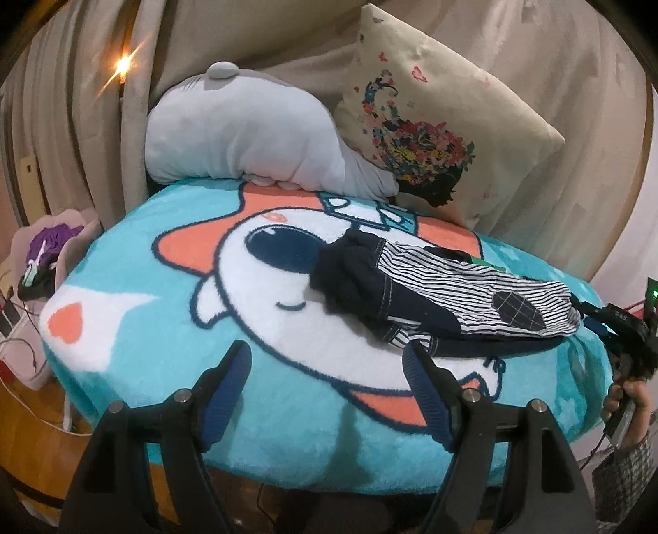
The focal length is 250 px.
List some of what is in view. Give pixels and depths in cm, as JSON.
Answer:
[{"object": "pillow", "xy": [444, 136], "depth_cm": 29.0}, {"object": "pants", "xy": [448, 296], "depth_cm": 26.7}]

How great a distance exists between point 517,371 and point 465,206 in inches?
11.51

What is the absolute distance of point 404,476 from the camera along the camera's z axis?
13.4 centimetres

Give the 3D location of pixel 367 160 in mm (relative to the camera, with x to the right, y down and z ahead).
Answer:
(65, -190, 382)

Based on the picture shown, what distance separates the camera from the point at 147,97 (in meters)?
0.273

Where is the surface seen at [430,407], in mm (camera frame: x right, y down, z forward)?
(38, 49, 79)

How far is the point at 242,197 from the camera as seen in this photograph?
364 millimetres

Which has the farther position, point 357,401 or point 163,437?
point 357,401

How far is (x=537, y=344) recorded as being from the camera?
0.227 m

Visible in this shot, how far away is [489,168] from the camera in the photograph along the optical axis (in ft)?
1.023

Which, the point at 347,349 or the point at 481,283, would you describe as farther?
the point at 481,283

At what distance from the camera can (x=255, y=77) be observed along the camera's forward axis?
28.4 cm

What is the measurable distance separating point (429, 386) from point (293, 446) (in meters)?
0.112

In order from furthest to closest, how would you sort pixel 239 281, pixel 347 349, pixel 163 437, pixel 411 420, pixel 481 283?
pixel 481 283 → pixel 239 281 → pixel 347 349 → pixel 411 420 → pixel 163 437

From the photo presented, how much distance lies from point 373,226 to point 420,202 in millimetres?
117

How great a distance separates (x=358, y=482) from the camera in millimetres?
129

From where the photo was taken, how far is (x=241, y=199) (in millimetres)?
359

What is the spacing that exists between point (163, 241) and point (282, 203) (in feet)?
0.608
